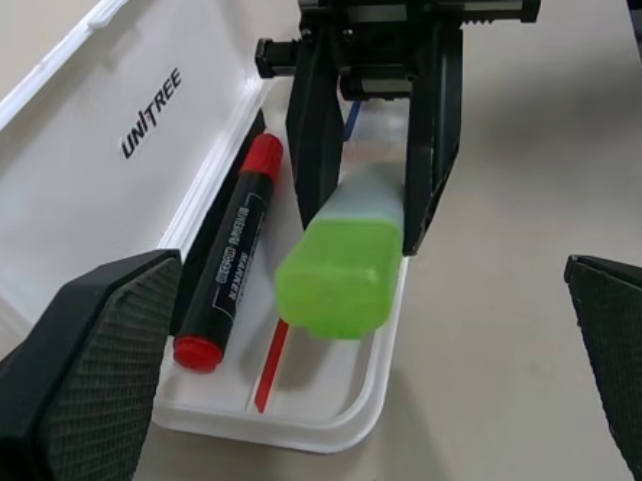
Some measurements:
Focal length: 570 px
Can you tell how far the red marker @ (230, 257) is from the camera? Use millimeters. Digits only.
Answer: 211
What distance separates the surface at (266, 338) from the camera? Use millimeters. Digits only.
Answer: 202
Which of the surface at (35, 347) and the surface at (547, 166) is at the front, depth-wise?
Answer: surface at (35, 347)
